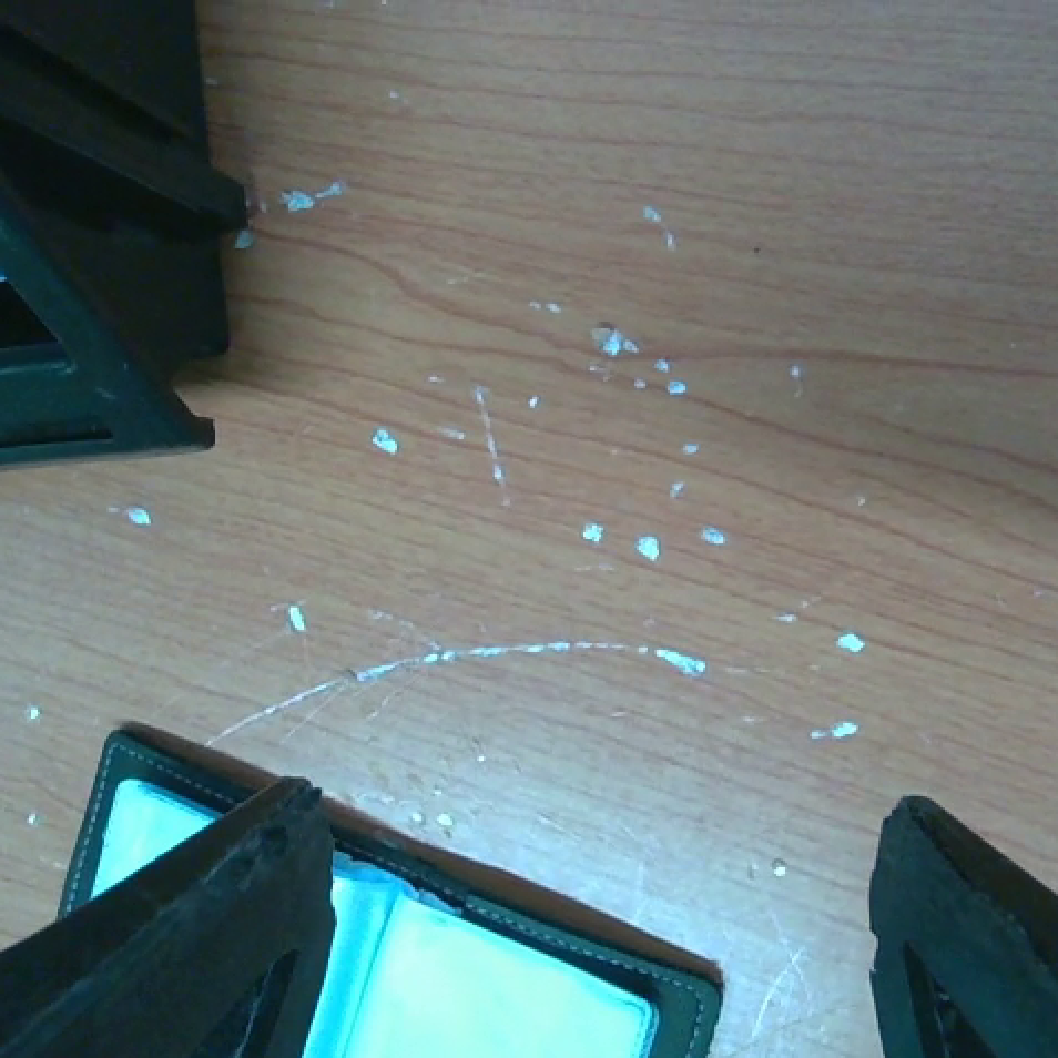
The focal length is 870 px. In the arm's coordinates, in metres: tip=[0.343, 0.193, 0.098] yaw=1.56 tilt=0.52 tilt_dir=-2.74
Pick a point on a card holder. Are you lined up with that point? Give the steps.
Card holder: pixel (449, 974)
Going straight down, the gripper lands at: (707, 678)
Offset right in the picture ≈ -0.056 m
Offset up in the picture ≈ -0.066 m
Picture right, in the arm's axes = (cos(yaw), sin(yaw)) = (cos(1.56), sin(1.56)) = (0.011, 1.000)
Picture up, in the arm's axes = (-sin(yaw), cos(yaw)) = (-1.000, 0.011)
Move = offset right * picture right + offset up * picture up = -0.056 * (0.011, 1.000) + (-0.066) * (-1.000, 0.011) = (0.065, -0.057) m
Target = tip + move = (0.343, 0.193) + (0.065, -0.057) = (0.408, 0.136) m
Length of the move = sqrt(0.065^2 + (-0.057)^2) = 0.086 m
Lined up (within 0.02 m)? 0.086 >= 0.02, so no
